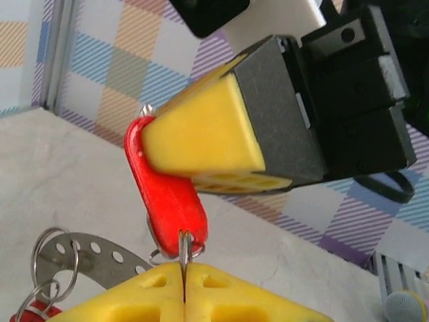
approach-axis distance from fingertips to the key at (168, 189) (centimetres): 3.7
